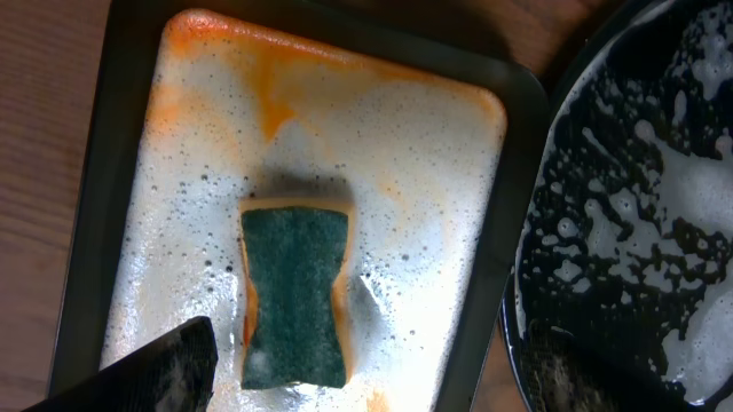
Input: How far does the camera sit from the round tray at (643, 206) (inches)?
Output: Roughly 8.7 in from the viewpoint.
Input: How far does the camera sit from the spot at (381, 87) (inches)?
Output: Roughly 7.3 in from the viewpoint.
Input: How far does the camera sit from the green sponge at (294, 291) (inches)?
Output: Roughly 6.7 in from the viewpoint.
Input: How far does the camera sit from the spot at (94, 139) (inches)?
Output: Roughly 6.4 in from the viewpoint.
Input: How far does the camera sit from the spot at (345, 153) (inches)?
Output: Roughly 7.3 in from the viewpoint.
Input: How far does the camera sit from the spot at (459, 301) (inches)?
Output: Roughly 7.9 in from the viewpoint.
